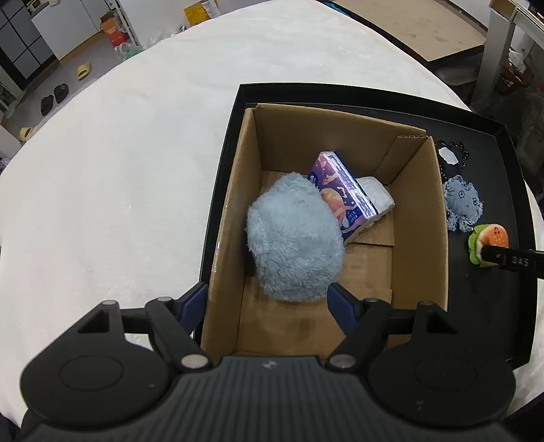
**Question:** Depth reading at the table at x=136, y=153?
**Answer:** 31.7 centimetres

**Question:** How far back from the lens is the cardboard box at x=418, y=218?
**Answer:** 18.2 centimetres

**Question:** Check the photo: how much farther is the surface at x=61, y=247 than the blue fluffy plush at x=294, y=241?
**Answer:** 11.7 centimetres

**Question:** How far is the surface at x=142, y=274 from me, looking through this camera?
**Answer:** 25.3 centimetres

**Question:** Please report the distance between the lens and the surface at x=448, y=167.
**Answer:** 24.0 centimetres

